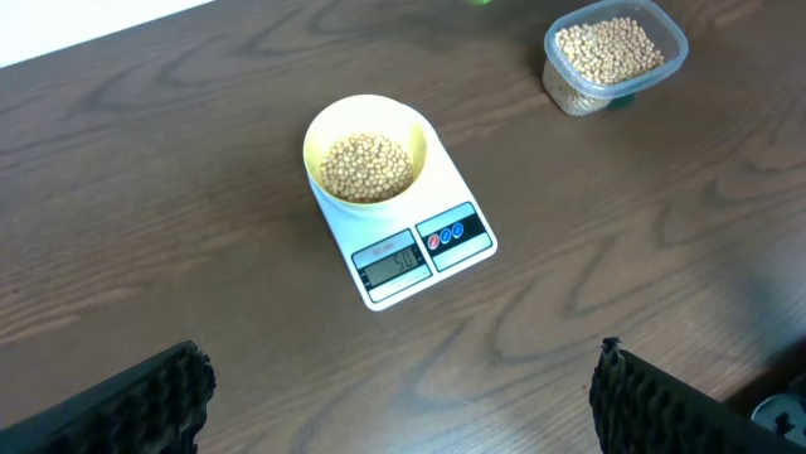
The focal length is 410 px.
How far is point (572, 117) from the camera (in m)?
0.512
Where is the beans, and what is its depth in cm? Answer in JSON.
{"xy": [365, 167], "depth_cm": 41.8}
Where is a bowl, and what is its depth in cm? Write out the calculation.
Position in the image: (367, 104)
Edge pixels: (304, 152), (427, 152)
Size in pixels = 427 - 304 = 123 px
Real size: about 11.9 cm
Distance from the camera = focal length * real size / size in pixels = 410 * 11.9 / 123 = 39.7 cm
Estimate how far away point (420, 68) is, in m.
0.527
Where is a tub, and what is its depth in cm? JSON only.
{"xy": [676, 51], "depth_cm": 47.2}
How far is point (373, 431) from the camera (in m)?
0.376
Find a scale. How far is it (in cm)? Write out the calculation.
Position in the image: (346, 246)
Edge pixels: (344, 98), (436, 282)
Size in pixels = sqrt((436 - 344)^2 + (282 - 98)^2) = 206 px
Real size: about 20.5 cm
Distance from the camera = focal length * real size / size in pixels = 410 * 20.5 / 206 = 40.8 cm
